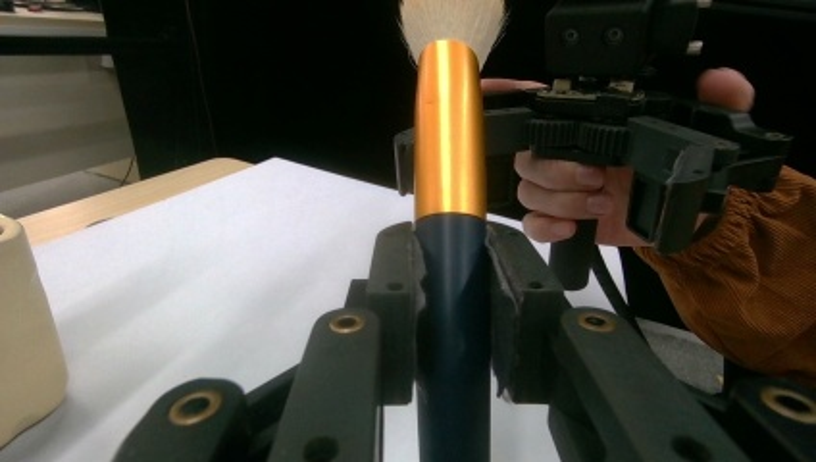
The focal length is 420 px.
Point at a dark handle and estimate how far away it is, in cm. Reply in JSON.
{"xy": [570, 253], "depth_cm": 23.5}
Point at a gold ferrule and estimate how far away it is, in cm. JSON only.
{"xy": [449, 118], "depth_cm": 8.7}
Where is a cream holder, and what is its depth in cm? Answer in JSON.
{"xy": [31, 360], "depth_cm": 20.0}
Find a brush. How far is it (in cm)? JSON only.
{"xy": [451, 27], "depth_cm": 9.2}
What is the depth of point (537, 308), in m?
0.068
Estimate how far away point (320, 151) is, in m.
1.234
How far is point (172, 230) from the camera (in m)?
0.407
